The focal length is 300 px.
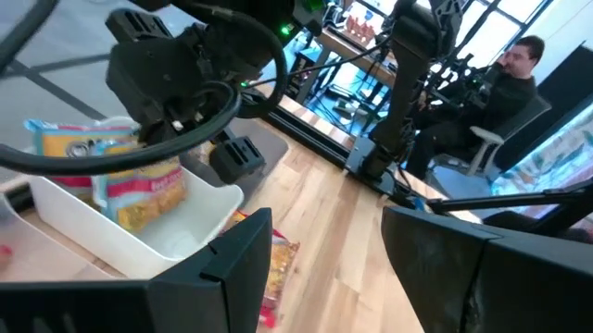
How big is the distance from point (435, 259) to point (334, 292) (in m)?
0.40

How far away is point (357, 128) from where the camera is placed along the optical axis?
2894 mm

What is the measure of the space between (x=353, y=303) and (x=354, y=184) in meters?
0.30

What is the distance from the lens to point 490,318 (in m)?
0.06

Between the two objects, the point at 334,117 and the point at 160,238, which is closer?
the point at 160,238

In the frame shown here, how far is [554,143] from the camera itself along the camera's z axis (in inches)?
121.90

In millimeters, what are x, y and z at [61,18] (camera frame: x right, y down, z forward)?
(-1665, -1058, 2073)

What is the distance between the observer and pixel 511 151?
3.50m

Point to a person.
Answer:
(510, 74)

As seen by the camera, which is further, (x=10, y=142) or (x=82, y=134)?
(x=10, y=142)

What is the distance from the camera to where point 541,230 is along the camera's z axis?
2.116ft

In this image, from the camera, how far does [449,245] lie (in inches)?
2.71

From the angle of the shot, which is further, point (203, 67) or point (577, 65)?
point (577, 65)

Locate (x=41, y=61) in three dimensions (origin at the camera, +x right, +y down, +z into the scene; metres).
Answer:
(-1.457, -0.613, 1.672)

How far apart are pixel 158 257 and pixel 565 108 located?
162.01 inches

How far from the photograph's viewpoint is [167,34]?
27.7 cm

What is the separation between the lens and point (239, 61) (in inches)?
9.22

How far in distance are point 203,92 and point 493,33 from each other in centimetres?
440.7
